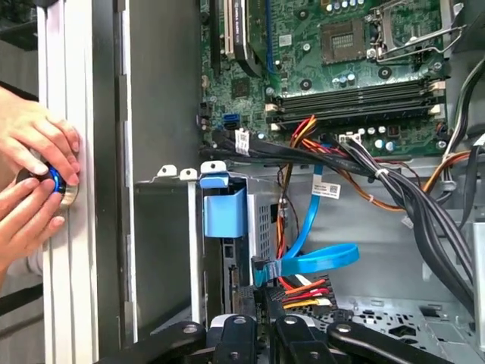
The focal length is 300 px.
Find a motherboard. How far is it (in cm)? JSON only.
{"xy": [359, 64], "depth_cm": 29.3}
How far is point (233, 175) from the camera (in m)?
0.190
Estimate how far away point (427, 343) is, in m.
0.226
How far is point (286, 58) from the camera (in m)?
0.318
